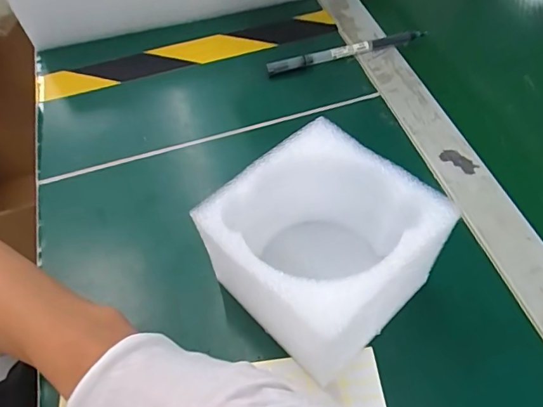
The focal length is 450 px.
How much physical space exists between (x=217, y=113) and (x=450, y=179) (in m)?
0.238

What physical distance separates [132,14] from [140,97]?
8.2cm

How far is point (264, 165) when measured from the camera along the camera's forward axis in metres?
0.253

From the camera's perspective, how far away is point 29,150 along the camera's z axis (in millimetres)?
1351

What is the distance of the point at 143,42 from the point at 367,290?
378mm

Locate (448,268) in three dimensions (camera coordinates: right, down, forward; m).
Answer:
(0.115, 0.042, 0.293)

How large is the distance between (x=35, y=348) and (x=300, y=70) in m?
0.323

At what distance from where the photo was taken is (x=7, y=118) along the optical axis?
1.226 meters

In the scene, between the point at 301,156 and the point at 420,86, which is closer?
the point at 301,156

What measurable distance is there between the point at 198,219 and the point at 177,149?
0.159 m

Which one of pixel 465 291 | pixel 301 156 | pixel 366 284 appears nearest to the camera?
pixel 366 284

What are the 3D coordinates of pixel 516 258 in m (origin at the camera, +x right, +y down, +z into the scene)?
(0.167, 0.037, 0.306)

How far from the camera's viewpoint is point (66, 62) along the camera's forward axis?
0.476 m

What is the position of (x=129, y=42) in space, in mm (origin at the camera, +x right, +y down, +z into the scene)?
(-150, -170, 473)

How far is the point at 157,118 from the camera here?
464mm

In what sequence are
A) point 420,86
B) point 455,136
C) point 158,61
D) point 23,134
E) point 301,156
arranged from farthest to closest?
point 23,134 > point 158,61 > point 420,86 > point 455,136 > point 301,156

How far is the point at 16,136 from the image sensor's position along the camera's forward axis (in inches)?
50.45

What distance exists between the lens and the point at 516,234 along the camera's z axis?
31.7 cm

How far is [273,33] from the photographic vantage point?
48.5cm

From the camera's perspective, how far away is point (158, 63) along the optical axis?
45.8cm

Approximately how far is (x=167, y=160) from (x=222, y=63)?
0.435 ft

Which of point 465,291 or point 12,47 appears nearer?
point 465,291

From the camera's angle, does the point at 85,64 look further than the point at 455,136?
Yes
